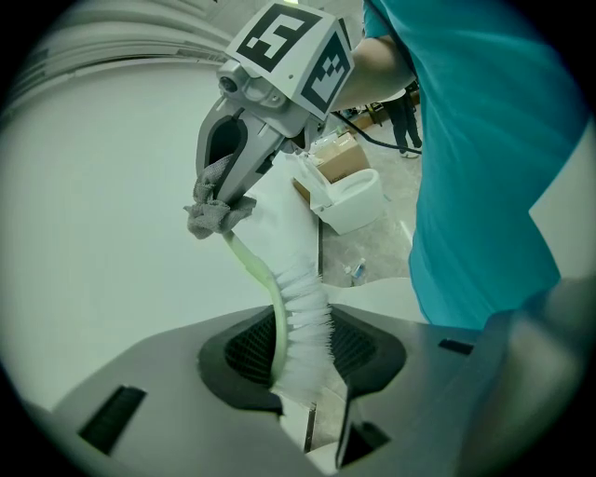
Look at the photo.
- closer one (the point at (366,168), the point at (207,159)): point at (207,159)
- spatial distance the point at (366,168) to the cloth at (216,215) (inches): 62
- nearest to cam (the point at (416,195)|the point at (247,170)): point at (247,170)
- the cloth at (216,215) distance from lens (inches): 5
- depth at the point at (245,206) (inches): 6
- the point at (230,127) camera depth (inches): 4
